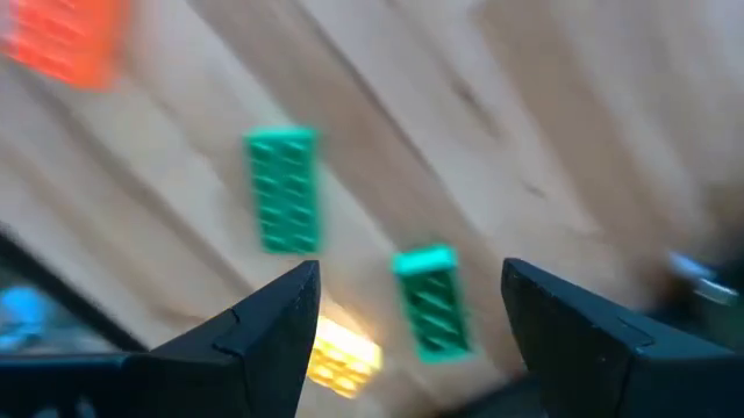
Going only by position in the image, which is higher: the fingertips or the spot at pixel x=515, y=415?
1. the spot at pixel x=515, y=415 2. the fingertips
2.
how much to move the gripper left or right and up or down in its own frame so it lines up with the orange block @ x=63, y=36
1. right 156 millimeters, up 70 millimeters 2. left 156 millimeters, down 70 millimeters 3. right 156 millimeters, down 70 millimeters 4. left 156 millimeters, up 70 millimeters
4.
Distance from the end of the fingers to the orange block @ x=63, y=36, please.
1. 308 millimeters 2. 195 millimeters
2.
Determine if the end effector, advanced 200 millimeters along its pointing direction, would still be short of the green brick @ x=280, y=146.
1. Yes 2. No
2.
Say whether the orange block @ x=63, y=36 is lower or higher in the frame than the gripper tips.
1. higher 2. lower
1.
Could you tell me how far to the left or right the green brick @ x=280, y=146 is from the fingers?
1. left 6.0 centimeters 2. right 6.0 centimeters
1.
